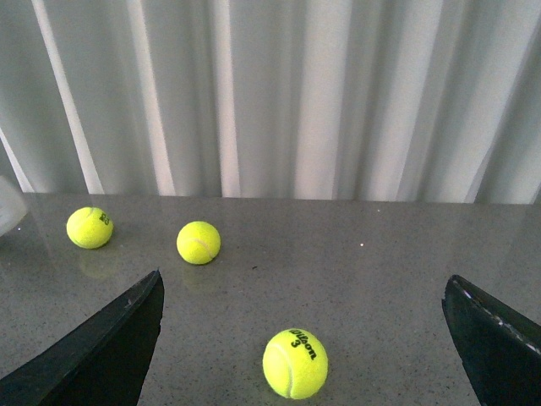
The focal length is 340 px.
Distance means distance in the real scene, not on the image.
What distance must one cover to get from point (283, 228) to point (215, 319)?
23.6 cm

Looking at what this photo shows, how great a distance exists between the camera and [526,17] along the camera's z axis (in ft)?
1.776

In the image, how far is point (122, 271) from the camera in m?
0.515

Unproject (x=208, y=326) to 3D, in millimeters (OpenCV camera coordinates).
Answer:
(-80, 152, 429)

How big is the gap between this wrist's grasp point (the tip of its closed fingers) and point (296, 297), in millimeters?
390

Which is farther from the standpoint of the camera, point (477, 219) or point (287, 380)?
point (477, 219)

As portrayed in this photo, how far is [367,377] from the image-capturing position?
1.215ft

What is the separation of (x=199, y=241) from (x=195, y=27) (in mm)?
380

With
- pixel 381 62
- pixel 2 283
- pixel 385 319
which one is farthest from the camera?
pixel 381 62

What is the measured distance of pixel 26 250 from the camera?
55.4 centimetres

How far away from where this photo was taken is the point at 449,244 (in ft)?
1.950

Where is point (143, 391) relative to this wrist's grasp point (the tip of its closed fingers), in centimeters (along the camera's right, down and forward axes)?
(-14.3, 17.3, 25.3)

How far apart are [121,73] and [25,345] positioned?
48.3 cm

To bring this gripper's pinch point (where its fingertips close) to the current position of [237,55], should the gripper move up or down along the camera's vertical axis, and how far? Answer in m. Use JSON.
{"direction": "up", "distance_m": 0.289}

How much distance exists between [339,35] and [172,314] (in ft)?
1.694

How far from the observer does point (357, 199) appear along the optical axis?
2.521 ft

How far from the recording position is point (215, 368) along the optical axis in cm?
37.7

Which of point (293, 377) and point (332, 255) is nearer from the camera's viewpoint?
point (293, 377)

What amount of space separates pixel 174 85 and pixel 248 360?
0.495 m

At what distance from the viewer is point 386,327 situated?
43.1 cm

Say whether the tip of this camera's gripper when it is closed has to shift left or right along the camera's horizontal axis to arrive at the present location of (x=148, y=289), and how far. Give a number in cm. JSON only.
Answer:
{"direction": "left", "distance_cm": 4.0}

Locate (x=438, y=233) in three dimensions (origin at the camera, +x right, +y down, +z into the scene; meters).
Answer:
(0.312, 0.050, 0.623)

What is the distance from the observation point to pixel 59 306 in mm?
450

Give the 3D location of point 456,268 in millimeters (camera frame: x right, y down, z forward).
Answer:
(299, 99, 537)

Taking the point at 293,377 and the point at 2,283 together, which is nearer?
the point at 293,377

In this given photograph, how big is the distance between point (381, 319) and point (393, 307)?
3.1 cm

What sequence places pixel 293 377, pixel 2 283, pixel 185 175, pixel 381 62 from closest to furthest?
pixel 293 377 → pixel 2 283 → pixel 381 62 → pixel 185 175
